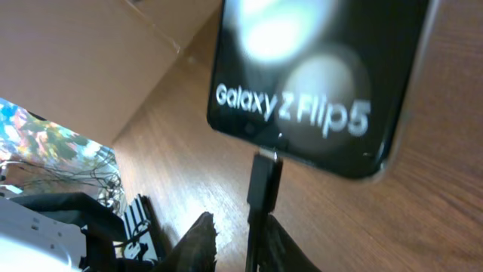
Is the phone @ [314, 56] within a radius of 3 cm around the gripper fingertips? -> No
